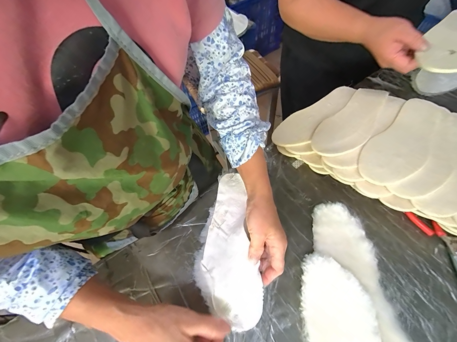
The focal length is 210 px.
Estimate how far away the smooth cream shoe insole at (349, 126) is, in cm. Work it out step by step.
Opposite edges: (319, 154), (387, 92)
Actual span ≈ 19.4 cm
Span in pixels = √((387 - 319)² + (154 - 92)²) = 92 px
Distance from the camera = focal length · actual span / span in pixels = 210 · 19.4 / 92 = 44.3 cm
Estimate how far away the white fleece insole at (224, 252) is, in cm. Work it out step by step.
Opposite edges: (220, 176), (247, 330)
Actual span ≈ 26.7 cm
Span in pixels = √((247 - 220)² + (330 - 176)²) = 156 px
Distance from the camera = focal length · actual span / span in pixels = 210 · 26.7 / 156 = 35.9 cm
